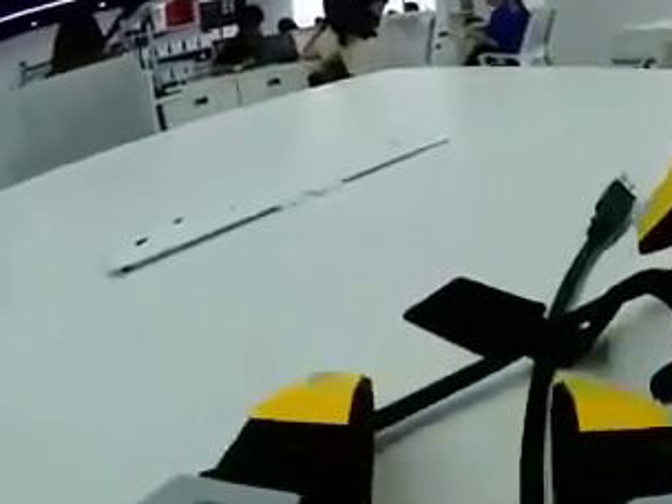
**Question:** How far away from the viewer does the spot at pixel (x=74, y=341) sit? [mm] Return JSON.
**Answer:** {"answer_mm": 214}

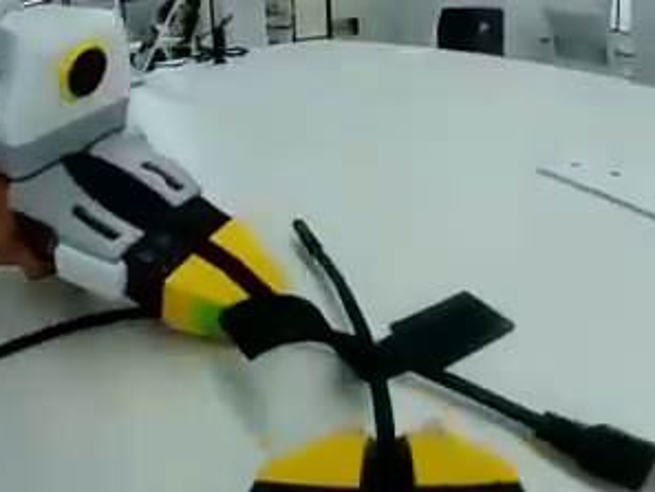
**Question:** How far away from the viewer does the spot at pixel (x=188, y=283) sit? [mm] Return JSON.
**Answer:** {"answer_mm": 176}

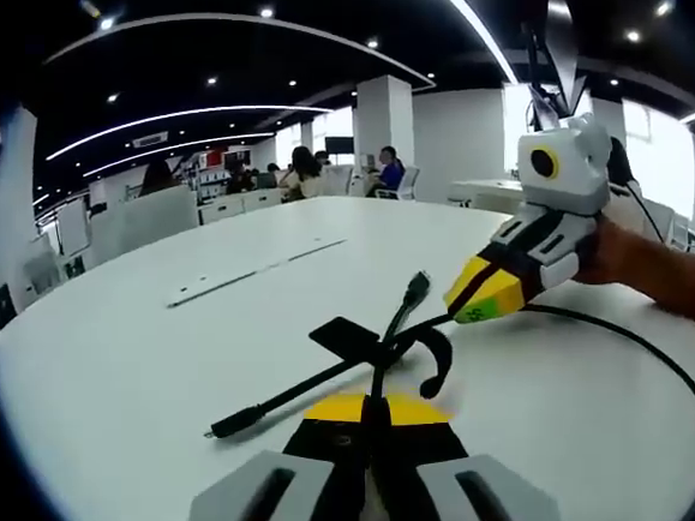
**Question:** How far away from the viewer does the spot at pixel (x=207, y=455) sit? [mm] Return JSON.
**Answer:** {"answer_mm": 90}

